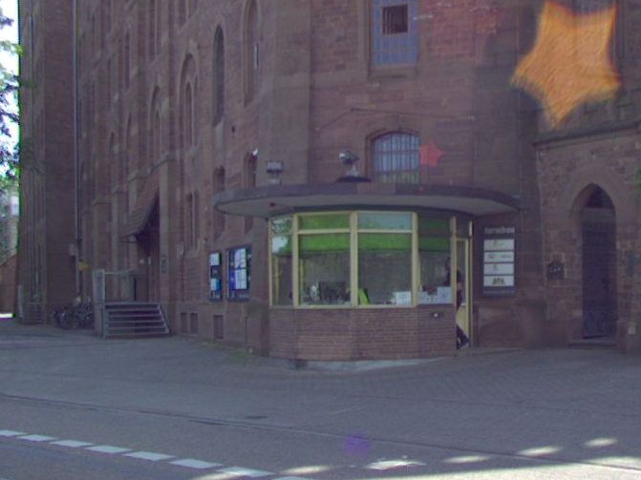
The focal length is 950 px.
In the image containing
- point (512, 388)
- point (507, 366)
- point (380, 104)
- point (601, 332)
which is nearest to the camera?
point (512, 388)

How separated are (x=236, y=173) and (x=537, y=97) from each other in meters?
8.43

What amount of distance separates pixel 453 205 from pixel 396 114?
8.39 feet

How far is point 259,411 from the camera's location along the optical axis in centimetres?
1304

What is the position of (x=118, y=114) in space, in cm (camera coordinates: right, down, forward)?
(-854, -522, 4184)

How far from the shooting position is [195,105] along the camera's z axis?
1200 inches

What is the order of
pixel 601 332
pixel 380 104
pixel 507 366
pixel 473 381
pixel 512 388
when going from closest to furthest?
pixel 512 388, pixel 473 381, pixel 507 366, pixel 601 332, pixel 380 104

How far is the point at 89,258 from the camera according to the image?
167 feet

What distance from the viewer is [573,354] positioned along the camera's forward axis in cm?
1720

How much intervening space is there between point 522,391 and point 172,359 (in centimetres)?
1158

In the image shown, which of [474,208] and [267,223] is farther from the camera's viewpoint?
[267,223]

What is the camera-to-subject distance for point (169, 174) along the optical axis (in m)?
32.0

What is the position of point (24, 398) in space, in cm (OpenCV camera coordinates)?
(-486, 257, 1602)

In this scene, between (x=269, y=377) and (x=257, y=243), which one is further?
(x=257, y=243)

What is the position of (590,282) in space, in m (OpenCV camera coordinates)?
(5.65, 0.87, 19.53)

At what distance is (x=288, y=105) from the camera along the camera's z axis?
831 inches

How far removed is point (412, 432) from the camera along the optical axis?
1053 centimetres

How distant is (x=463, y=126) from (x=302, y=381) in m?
6.68

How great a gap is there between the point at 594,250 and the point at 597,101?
306 cm

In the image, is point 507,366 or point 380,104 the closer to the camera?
point 507,366

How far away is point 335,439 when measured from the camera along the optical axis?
10519mm

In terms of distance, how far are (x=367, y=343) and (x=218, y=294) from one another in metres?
9.80

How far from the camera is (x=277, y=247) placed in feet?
59.2
